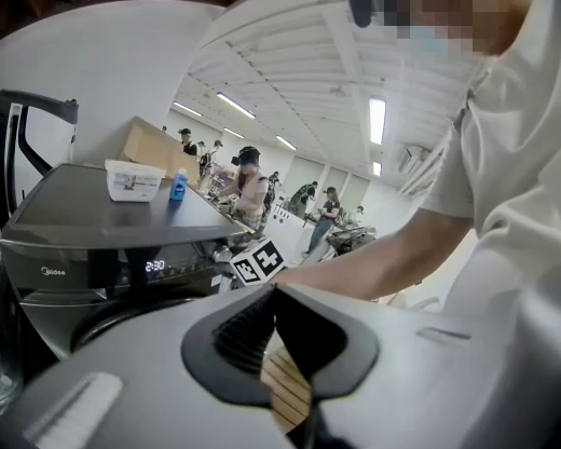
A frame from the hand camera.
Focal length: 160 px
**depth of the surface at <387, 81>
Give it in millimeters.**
1282 millimeters

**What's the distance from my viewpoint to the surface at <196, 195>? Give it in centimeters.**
64.6 centimeters

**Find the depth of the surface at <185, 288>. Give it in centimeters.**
38.0 centimeters

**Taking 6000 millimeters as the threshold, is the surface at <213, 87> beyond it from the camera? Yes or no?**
no

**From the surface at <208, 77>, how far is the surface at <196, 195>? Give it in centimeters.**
395.1 centimeters

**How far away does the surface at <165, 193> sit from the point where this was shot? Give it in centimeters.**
51.9 centimeters

